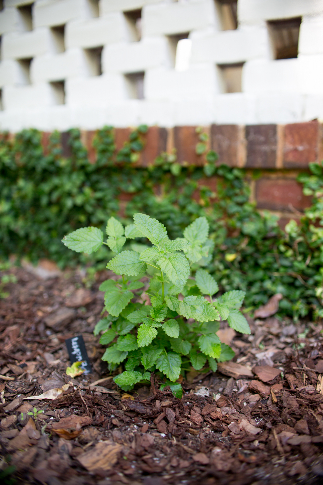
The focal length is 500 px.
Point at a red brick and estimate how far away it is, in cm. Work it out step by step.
Location: (280, 194)
Endpoints: (255, 190), (310, 199)
Apparent size = √((310 - 255)² + (199 - 190)²) = 56 px
Physical size ≈ 17.9 cm
Depth = focal length · physical size / apparent size = 500 · 17.9 / 56 = 159.8 cm
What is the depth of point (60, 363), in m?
1.384
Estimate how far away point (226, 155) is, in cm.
164.5
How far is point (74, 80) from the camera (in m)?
1.953
